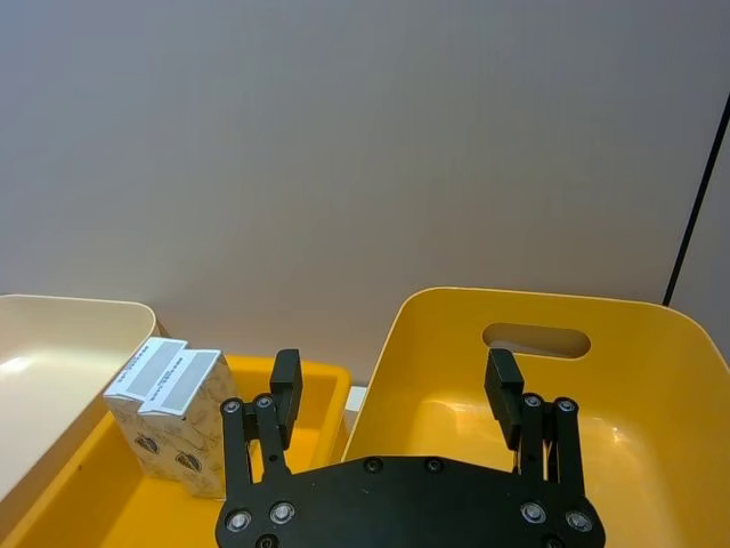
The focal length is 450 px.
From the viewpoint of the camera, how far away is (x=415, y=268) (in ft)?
1.142

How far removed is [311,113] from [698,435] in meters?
0.320

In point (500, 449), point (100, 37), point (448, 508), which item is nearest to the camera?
point (448, 508)

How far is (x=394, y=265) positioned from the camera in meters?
0.351

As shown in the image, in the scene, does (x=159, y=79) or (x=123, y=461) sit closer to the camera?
(x=159, y=79)

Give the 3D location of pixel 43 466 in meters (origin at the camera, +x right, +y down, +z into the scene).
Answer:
(-0.216, 0.129, 0.297)

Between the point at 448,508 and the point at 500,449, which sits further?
the point at 500,449

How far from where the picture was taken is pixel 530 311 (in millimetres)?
339

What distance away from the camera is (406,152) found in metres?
0.299

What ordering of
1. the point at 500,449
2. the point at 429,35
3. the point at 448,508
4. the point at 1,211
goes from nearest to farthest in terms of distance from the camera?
the point at 448,508, the point at 429,35, the point at 500,449, the point at 1,211

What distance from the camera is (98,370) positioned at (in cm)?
47.9

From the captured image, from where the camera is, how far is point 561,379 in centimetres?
36.1

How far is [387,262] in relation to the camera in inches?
13.77

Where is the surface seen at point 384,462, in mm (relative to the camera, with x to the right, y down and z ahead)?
(5, 52, 122)

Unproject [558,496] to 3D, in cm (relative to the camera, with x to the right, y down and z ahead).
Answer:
(4.8, 5.6, 11.2)

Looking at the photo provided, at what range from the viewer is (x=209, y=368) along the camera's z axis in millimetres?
315

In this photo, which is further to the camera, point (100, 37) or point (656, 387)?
point (656, 387)

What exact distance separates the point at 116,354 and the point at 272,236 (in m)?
0.254

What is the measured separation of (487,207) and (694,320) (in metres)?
0.155

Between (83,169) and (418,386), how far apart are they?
335mm

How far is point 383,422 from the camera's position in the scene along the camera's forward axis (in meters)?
0.299

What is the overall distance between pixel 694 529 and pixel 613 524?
0.049 meters
